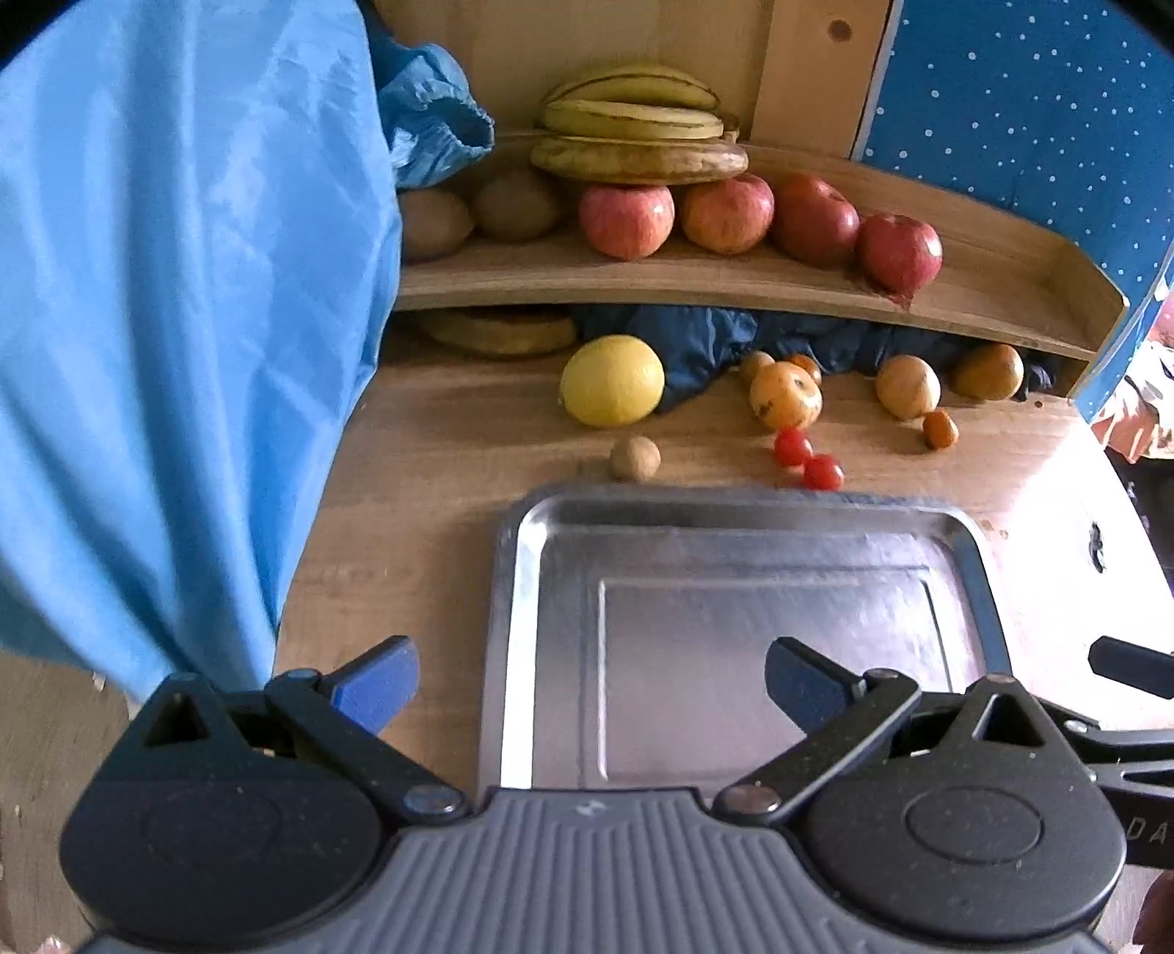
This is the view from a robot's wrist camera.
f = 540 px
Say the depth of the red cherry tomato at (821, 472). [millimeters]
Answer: Close to 308 mm.
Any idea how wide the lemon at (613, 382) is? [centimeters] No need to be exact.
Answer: roughly 6 cm
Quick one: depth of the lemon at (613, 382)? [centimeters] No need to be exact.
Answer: Roughly 30 cm from the viewpoint.
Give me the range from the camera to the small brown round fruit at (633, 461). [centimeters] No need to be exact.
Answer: Roughly 31 cm from the viewpoint.
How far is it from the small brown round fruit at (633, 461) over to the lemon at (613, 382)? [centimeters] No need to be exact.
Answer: That's roughly 5 cm.
